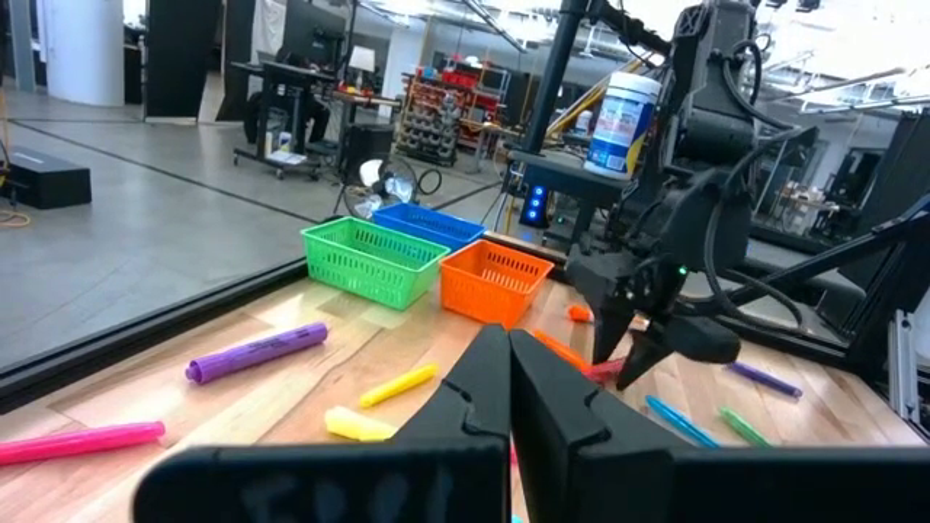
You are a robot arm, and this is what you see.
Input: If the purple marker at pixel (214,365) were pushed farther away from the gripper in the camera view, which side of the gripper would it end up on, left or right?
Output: left
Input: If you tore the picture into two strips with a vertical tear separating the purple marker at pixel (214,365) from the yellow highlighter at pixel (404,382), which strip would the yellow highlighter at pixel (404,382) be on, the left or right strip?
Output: right
